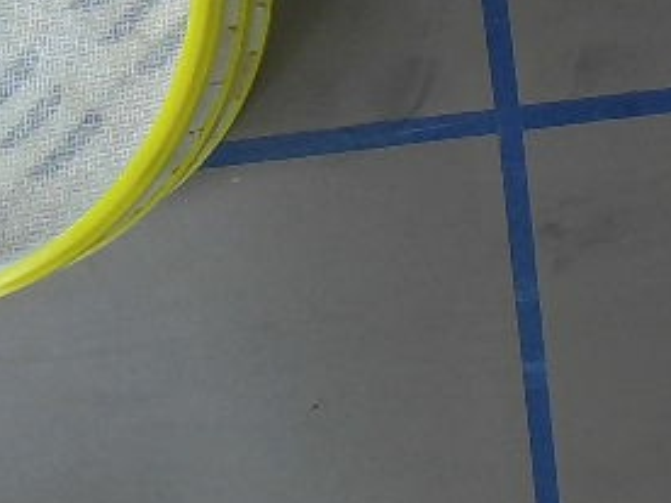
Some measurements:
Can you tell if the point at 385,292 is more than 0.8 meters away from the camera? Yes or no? no
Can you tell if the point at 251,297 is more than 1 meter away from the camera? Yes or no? no
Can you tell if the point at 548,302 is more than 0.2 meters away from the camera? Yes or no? yes
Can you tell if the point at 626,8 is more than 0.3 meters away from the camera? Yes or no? yes
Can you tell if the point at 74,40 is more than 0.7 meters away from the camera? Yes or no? no
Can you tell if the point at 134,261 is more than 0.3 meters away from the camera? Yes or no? yes
